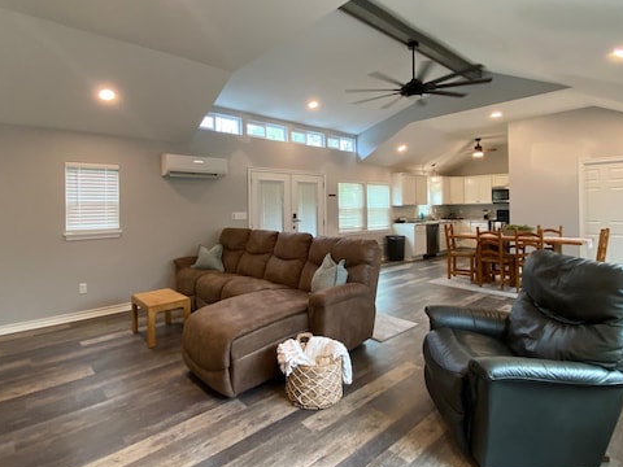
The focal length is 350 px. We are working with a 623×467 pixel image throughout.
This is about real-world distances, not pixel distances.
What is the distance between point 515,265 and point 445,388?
14.3 ft

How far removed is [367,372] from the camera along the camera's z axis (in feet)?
9.88

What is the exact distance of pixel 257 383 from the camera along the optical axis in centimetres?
273

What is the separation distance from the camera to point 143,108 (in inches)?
165

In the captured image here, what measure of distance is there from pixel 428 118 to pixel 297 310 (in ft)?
17.5

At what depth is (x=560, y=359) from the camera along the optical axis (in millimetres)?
2091

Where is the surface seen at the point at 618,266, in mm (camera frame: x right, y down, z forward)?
(1729, 176, 2053)

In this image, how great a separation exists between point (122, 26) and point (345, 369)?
341 centimetres

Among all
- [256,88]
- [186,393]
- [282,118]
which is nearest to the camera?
[186,393]

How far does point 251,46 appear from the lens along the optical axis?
3.41 m

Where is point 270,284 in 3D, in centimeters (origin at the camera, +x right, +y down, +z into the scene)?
(-46, 55, 401)

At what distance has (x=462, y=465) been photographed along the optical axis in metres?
1.99

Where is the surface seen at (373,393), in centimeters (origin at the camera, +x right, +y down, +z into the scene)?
(44, 115, 270)

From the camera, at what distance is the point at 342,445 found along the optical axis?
214 centimetres

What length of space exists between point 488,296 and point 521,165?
10.5ft

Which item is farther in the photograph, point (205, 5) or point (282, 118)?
point (282, 118)

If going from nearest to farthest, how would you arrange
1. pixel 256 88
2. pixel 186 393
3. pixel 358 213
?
pixel 186 393, pixel 256 88, pixel 358 213

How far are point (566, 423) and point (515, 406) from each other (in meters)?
0.26

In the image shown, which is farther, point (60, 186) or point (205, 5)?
point (60, 186)

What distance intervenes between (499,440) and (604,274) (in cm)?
109

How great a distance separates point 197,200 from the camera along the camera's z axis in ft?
17.8

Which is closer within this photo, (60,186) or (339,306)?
(339,306)

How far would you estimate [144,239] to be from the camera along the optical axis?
4.90 meters
